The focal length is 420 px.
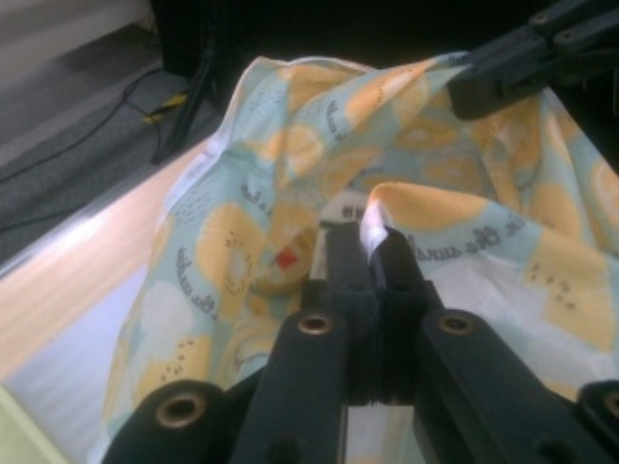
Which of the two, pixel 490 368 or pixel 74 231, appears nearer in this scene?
pixel 490 368

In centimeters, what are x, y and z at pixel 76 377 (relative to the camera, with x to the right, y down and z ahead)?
(-17.9, 11.3, 32.7)

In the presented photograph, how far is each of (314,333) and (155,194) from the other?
0.448m

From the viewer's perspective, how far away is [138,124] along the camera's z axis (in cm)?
153.6

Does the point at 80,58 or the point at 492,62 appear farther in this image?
the point at 80,58

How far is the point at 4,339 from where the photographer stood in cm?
36.4

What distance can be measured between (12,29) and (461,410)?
165.4cm

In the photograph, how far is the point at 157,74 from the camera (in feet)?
5.671

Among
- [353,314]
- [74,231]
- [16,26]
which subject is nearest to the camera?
[353,314]

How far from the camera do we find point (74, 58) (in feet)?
5.738

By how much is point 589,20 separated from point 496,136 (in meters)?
0.058

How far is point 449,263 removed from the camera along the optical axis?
125mm

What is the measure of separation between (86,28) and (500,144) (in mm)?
1679

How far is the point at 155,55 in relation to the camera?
1.819m

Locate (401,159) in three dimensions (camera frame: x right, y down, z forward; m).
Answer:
(0.042, -0.033, 0.192)

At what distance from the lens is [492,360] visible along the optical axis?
0.201ft

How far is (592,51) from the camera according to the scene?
163 mm

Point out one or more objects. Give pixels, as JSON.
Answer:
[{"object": "cloth bag", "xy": [492, 252]}]
